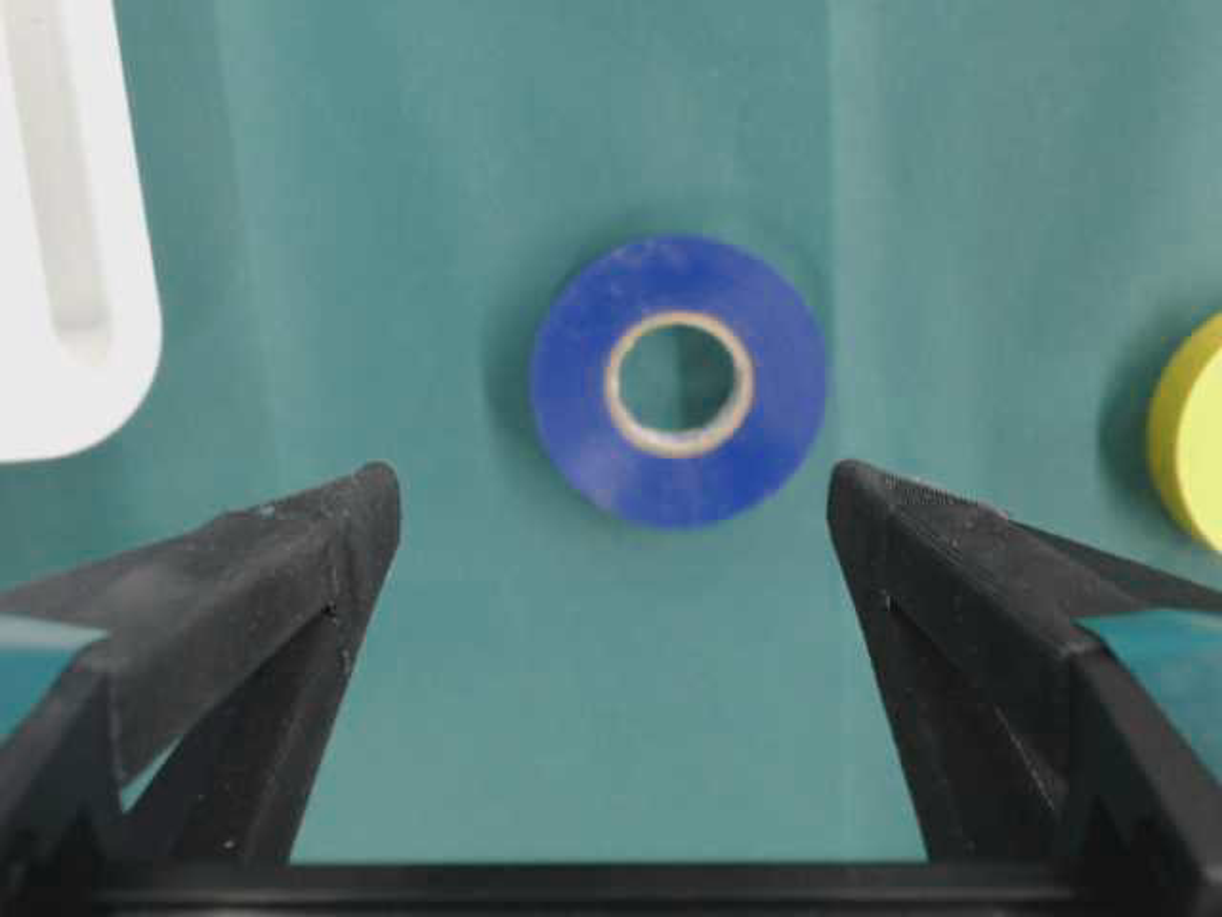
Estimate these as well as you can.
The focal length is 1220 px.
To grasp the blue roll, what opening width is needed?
7.5 cm.
